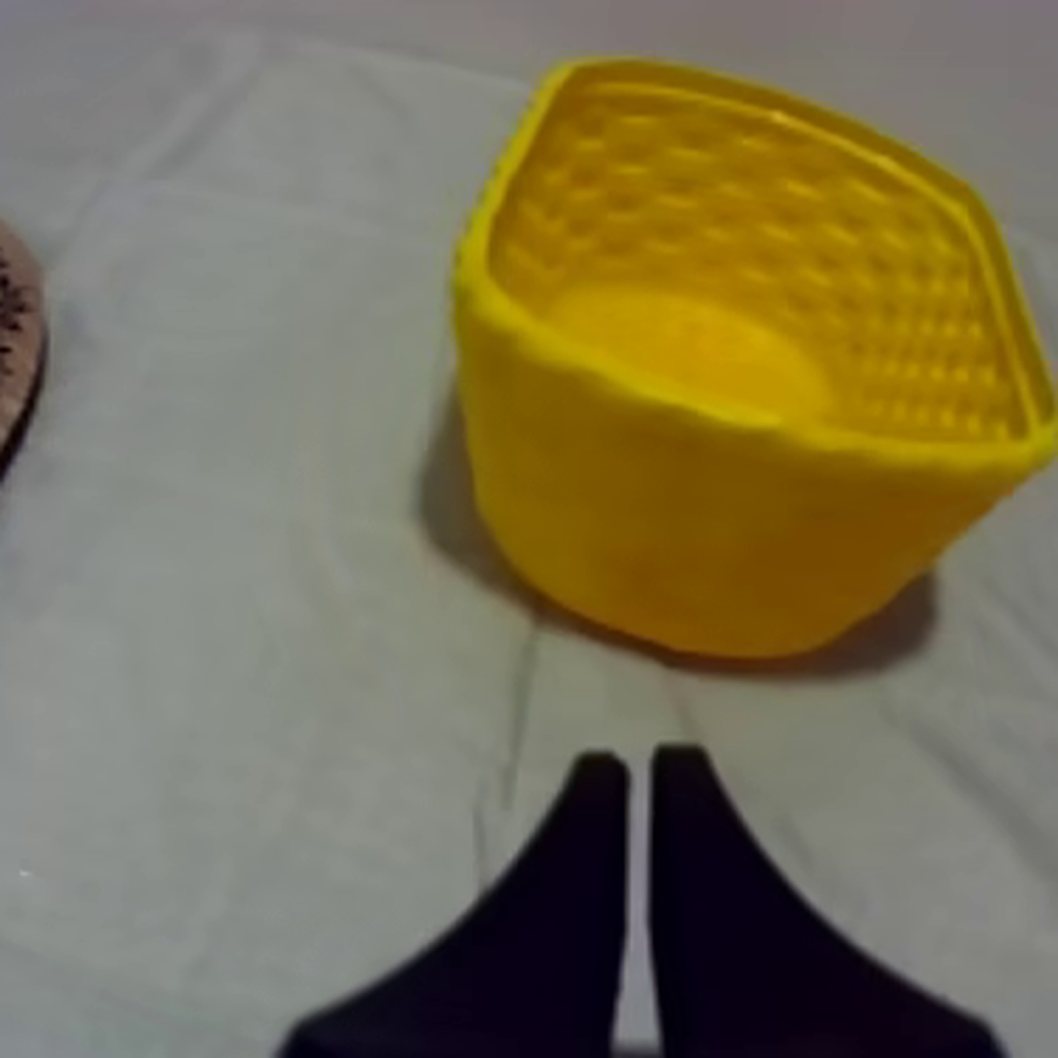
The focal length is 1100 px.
- will need to grip the yellow basket, how wide is it
- 16.0 cm
